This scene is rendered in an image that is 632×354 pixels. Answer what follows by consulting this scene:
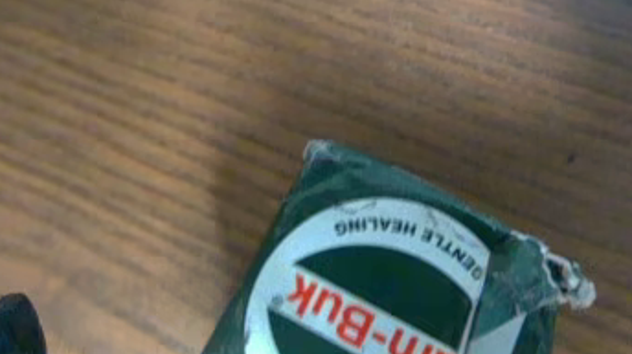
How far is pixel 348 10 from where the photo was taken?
160 mm

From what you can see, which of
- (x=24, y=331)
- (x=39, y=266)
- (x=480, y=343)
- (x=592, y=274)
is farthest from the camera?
(x=39, y=266)

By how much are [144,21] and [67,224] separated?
0.198ft

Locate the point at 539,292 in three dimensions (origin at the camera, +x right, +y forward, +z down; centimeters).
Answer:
(4.3, 11.6, 2.2)

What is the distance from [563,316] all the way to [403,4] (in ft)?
0.288

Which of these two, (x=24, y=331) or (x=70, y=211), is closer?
(x=24, y=331)

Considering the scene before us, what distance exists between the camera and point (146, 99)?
16.5 centimetres

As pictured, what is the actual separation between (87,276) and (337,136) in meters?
0.075

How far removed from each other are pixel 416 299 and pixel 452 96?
0.191 feet

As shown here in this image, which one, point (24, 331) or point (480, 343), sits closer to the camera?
point (24, 331)

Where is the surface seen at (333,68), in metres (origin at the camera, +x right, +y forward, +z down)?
(0.005, 0.158, -0.029)

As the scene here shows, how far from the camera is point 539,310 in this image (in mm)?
116

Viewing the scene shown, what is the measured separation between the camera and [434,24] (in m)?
0.156

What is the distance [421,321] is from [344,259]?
0.019 metres

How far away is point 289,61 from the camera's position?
6.31 inches

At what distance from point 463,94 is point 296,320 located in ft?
0.235

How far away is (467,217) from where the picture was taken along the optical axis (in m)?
0.121

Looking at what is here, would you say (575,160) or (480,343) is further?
(575,160)

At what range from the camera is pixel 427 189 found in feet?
0.407

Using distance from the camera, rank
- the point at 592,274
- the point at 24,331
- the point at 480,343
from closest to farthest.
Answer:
the point at 24,331
the point at 480,343
the point at 592,274

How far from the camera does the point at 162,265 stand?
15.7 cm

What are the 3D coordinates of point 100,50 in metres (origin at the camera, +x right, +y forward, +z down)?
(-0.062, 0.169, -0.036)

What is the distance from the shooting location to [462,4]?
155 mm
